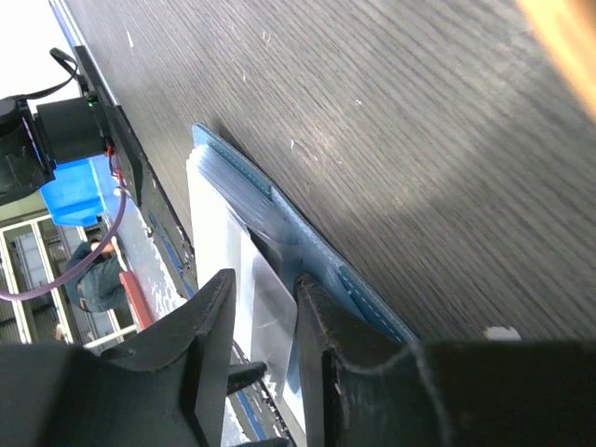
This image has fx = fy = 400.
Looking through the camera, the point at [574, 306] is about 0.072 m away.
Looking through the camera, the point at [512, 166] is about 0.073 m away.
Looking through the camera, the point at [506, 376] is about 0.033 m away.
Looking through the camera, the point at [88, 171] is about 0.806 m away.
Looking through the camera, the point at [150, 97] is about 0.265 m away.
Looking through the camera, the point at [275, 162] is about 0.146 m away.
